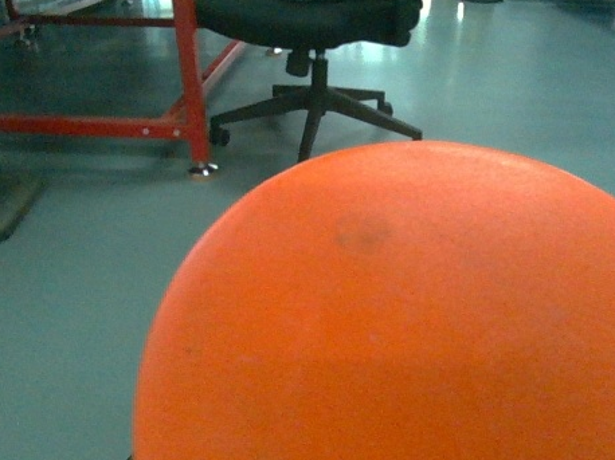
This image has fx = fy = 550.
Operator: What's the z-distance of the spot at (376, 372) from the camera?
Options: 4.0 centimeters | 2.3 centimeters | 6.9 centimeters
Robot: 6.9 centimeters
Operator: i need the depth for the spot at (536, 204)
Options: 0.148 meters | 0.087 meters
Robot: 0.087 meters
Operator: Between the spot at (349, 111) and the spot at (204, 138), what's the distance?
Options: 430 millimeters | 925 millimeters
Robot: 430 millimeters
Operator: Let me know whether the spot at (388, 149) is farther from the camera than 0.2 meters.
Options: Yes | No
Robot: No
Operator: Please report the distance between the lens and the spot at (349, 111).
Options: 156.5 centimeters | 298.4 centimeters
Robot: 156.5 centimeters
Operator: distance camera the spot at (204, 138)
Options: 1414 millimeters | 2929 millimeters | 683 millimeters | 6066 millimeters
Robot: 1414 millimeters
